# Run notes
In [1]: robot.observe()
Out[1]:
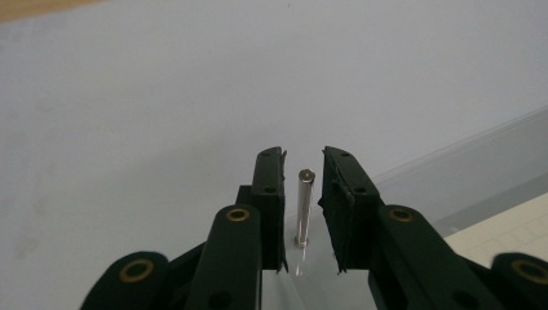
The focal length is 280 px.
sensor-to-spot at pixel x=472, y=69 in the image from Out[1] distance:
221 mm
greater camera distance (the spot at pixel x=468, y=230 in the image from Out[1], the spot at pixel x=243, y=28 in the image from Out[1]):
The spot at pixel x=243, y=28 in the image from Out[1]
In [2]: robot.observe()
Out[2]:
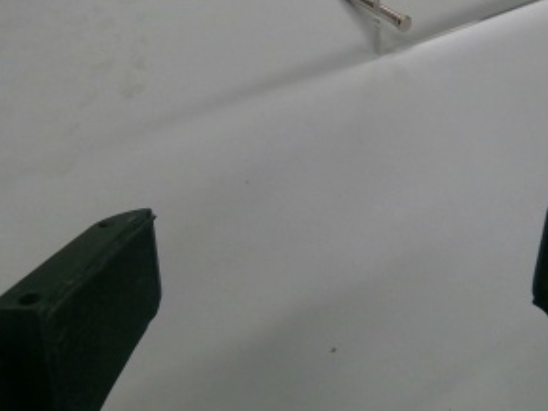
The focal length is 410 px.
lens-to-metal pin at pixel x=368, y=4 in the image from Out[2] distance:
238 mm
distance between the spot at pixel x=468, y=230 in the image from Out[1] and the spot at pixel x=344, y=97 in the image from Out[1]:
114 mm
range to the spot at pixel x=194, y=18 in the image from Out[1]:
226 mm
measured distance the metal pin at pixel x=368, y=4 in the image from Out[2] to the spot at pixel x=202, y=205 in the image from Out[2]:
160 mm
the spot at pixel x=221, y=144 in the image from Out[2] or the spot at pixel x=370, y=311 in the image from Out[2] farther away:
The spot at pixel x=221, y=144 in the image from Out[2]
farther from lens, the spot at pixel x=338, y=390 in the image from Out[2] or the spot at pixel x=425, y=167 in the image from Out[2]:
The spot at pixel x=425, y=167 in the image from Out[2]
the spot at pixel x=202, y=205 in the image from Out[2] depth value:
173 mm
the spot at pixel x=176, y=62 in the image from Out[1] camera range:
207 mm
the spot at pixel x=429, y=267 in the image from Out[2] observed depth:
145 mm
